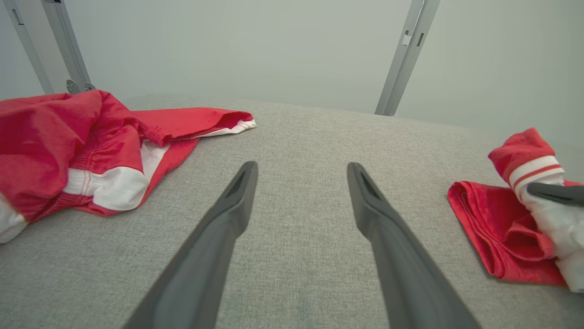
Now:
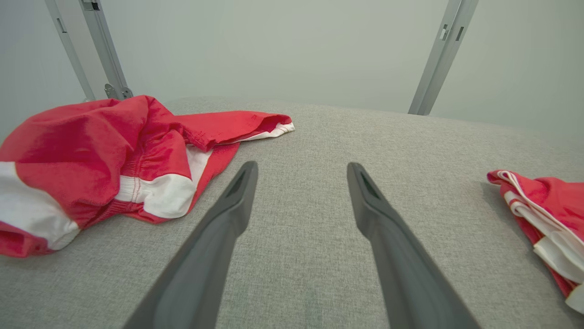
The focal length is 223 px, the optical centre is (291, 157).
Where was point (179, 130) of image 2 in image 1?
[135, 125]
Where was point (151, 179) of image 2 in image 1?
[102, 172]
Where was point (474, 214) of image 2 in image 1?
[414, 203]
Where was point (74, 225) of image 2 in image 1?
[20, 217]
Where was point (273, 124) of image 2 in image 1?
[234, 121]
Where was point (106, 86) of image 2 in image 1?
[68, 82]
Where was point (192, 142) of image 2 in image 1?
[148, 137]
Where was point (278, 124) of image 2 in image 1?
[240, 121]
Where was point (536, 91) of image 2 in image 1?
[489, 94]
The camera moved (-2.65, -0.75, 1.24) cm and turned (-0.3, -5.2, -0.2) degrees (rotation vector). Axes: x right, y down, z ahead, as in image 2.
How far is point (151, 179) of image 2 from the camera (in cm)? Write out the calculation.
Match in image 1: (102, 172)
Lens distortion: too large to triangulate
Depth by eye: about 19.5 cm
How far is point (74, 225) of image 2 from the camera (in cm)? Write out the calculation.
Match in image 1: (20, 217)
Lens distortion: too large to triangulate
Depth by eye: about 16.6 cm
